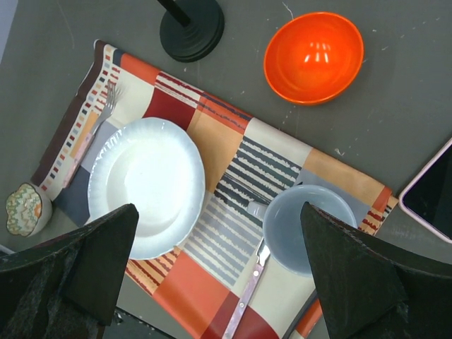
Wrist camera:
how far ahead along the gripper direction is the orange bowl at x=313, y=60
Tell me briefly.
Answer:
24.9 cm in the pointing direction.
how far ahead along the gripper direction is the placemat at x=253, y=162
Tell me briefly.
Answer:
17.7 cm in the pointing direction.
how far ahead along the gripper direction is the white plate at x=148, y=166
Tell me briefly.
Answer:
20.9 cm in the pointing direction.
how far ahead along the gripper direction is the pink-handled utensil at x=110, y=102
Tell me briefly.
Answer:
33.9 cm in the pointing direction.
how far ahead along the gripper direction is the phone at x=426, y=199
Tell me briefly.
Answer:
8.8 cm in the pointing direction.
how far ahead along the gripper direction is the mug at x=280, y=217
Tell me briefly.
Answer:
6.9 cm in the pointing direction.
